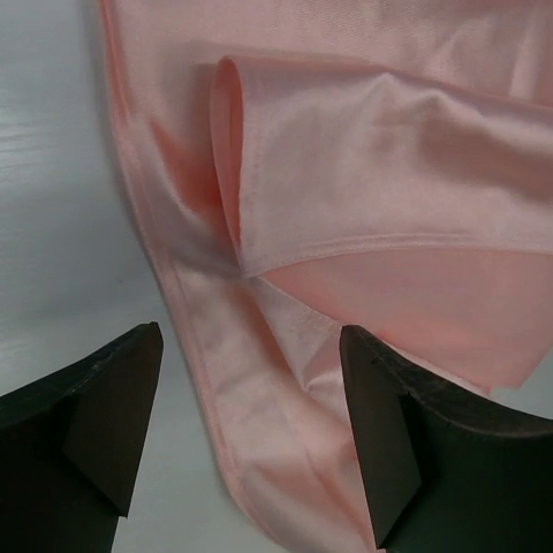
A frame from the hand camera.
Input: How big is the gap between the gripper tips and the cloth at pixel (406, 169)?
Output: Approximately 0.120 m
